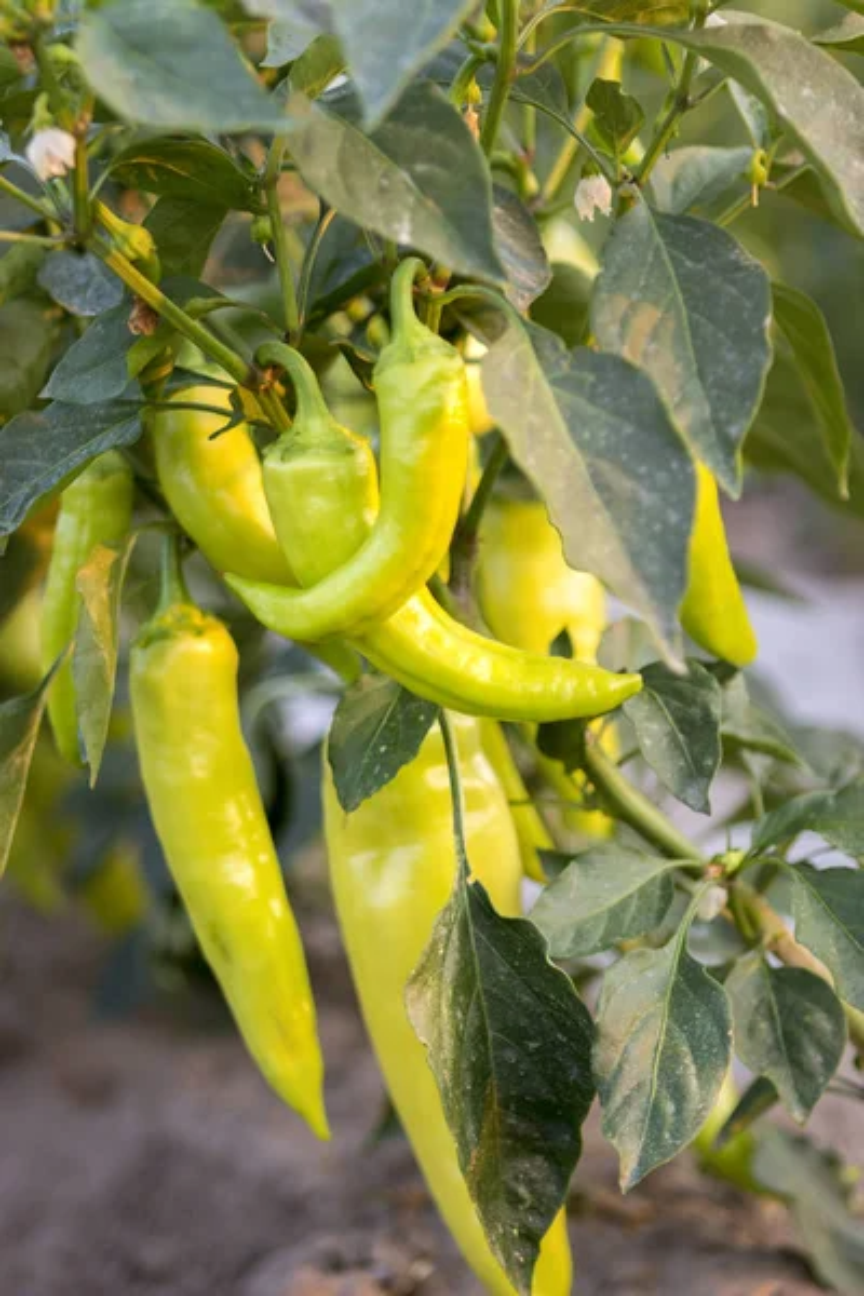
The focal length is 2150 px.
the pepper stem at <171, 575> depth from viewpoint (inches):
21.5
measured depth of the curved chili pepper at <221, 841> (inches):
21.2
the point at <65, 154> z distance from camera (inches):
17.1
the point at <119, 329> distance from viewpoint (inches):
19.1
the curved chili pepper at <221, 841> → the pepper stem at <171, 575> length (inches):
2.7
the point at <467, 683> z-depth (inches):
18.7
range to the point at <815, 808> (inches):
20.6
